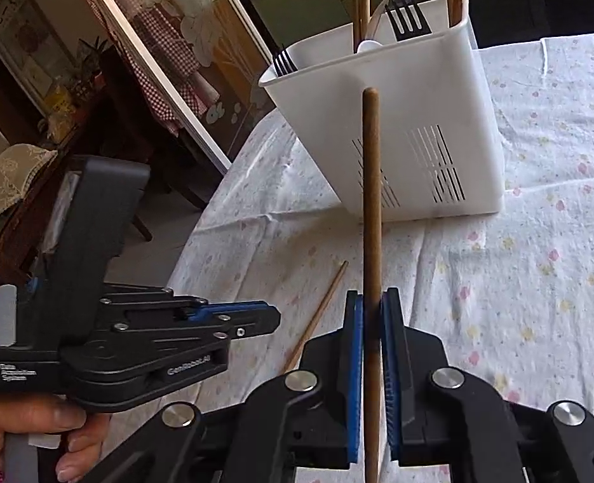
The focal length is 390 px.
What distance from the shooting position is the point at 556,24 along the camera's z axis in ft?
3.711

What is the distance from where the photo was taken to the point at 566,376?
0.176 meters

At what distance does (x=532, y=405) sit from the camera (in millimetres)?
179

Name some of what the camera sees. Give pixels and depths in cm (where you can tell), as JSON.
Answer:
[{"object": "white utensil caddy", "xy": [432, 108], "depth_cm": 21.3}, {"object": "dark wooden chopstick", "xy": [371, 197]}]

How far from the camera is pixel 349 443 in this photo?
0.069 metres

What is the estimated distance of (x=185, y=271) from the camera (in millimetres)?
447

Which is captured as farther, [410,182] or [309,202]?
[309,202]

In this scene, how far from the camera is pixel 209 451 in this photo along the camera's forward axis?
68 mm

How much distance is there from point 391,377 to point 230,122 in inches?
56.26

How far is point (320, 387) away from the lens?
0.082 meters

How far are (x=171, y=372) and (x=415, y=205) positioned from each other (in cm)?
21.7

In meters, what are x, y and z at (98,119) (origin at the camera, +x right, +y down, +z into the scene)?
(-1.129, -0.636, 1.908)

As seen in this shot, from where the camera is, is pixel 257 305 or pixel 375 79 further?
pixel 257 305

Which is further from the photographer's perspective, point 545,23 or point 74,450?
point 545,23

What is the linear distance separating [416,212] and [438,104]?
0.359 ft

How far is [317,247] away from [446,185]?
132mm

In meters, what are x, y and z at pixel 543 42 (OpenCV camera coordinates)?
(0.294, -0.243, 0.364)

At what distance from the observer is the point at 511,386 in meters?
0.193
